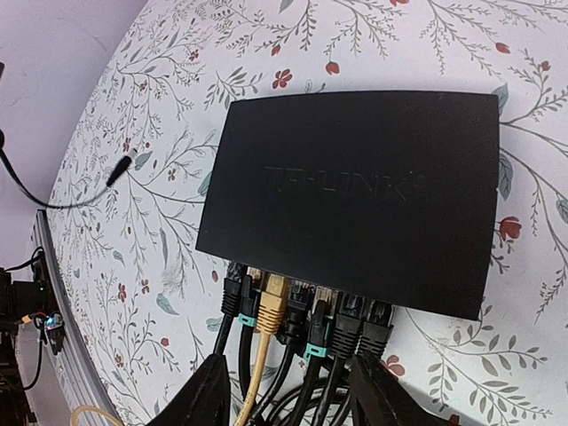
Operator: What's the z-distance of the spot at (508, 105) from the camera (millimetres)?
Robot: 124mm
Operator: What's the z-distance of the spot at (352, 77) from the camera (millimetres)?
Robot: 175mm
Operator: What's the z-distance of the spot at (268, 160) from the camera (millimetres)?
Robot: 164mm
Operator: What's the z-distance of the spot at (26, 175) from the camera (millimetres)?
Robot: 450mm
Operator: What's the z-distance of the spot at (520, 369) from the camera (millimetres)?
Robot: 101mm
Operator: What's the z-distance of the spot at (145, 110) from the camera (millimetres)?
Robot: 300mm
